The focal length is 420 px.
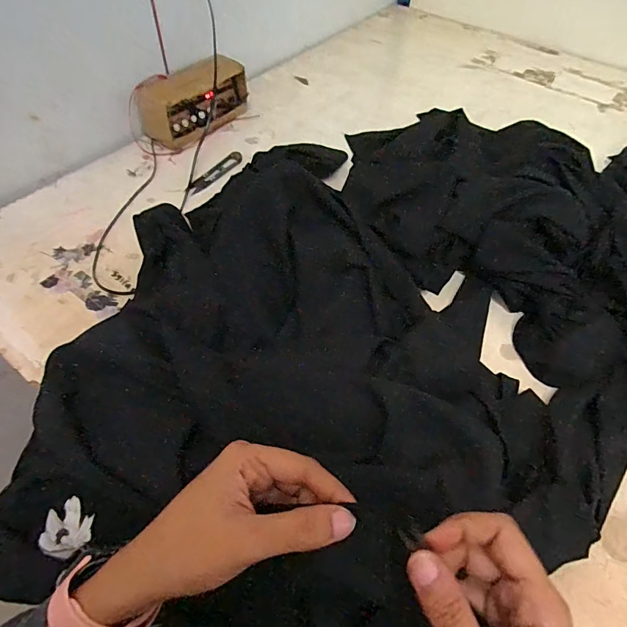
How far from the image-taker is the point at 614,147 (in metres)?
0.72

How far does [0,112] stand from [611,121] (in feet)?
3.22

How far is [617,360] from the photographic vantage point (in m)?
0.43

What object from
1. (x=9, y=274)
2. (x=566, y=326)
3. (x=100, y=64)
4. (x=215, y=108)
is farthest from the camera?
(x=215, y=108)

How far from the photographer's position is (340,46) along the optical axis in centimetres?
96.1

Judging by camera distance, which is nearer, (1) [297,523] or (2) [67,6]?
(1) [297,523]

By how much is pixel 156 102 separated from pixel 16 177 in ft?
0.76

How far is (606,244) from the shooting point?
1.643 feet

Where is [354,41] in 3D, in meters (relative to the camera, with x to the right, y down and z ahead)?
(0.096, -0.641, 0.980)

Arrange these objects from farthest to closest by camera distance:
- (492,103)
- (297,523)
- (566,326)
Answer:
1. (492,103)
2. (566,326)
3. (297,523)

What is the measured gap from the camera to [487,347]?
48.1 centimetres

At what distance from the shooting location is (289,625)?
378mm

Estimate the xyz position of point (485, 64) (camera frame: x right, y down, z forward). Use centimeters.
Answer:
(37.6, -54.5, 90.9)

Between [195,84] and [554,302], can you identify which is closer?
[554,302]

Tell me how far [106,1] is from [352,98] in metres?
0.43

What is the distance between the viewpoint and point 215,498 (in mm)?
230

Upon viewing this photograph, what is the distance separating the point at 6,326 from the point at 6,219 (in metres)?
0.18

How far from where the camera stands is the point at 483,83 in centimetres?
85.6

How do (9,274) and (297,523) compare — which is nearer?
(297,523)

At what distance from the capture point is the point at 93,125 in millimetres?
641

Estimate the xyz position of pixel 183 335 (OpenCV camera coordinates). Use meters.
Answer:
(-0.120, 0.021, 0.383)

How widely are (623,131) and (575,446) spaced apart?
663 millimetres

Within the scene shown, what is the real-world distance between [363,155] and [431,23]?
667mm
